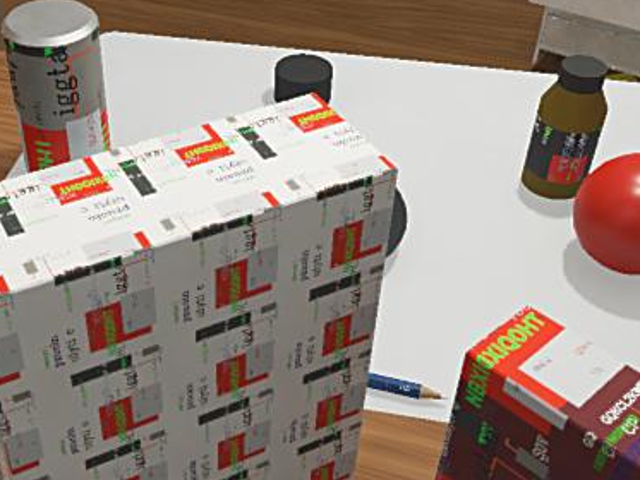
Prompt: quick q: the bottle located at 567,129 under 30 cm from the cam? Yes or no?
Response: No.

Prompt: how far away is the spot at 253,383 from the camera in this shot
Give it in centimeters.
Response: 40.5

Prompt: Compute the depth difference, the cap located at 302,78 minus the can located at 57,81. Give it in centimeters.
Response: 14.2

